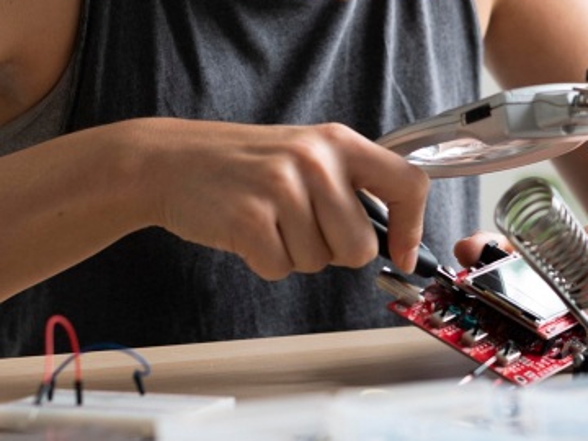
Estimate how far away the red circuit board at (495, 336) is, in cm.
104.4
